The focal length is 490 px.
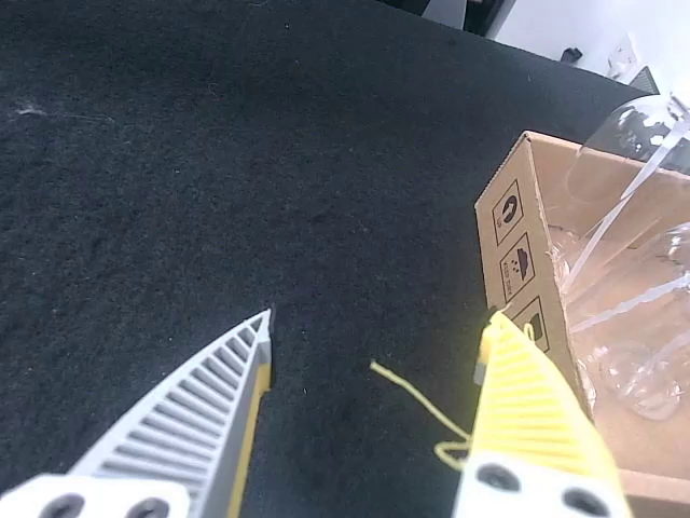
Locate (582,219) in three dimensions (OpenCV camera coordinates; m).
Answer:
(0.129, -0.017, 0.253)

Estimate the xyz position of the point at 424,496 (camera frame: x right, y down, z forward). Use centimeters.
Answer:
(3.2, 8.6, 17.3)

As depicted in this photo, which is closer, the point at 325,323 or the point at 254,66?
the point at 325,323

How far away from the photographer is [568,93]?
1.209 ft

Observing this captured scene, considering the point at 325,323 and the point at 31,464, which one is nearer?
the point at 31,464

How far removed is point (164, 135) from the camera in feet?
0.830

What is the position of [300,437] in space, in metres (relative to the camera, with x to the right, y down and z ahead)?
(-0.011, 0.066, 0.176)

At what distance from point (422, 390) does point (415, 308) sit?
0.038 meters

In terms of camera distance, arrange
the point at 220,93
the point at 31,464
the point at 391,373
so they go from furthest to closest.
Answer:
the point at 220,93 → the point at 391,373 → the point at 31,464

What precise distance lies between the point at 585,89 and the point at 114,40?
1.103 feet

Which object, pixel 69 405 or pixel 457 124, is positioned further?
pixel 457 124

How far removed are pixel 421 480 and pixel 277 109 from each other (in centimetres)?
20.7

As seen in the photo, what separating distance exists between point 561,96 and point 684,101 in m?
0.225

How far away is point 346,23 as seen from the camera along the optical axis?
1.186ft

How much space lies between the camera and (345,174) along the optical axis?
0.264m

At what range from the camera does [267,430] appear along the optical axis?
0.577 feet

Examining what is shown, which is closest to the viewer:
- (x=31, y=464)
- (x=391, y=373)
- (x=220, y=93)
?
(x=31, y=464)

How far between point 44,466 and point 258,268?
104 mm

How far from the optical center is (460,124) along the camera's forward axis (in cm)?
31.5

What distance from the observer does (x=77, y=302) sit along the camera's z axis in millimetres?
189

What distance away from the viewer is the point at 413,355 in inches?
8.12

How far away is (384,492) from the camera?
17.1cm

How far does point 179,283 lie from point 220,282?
17mm
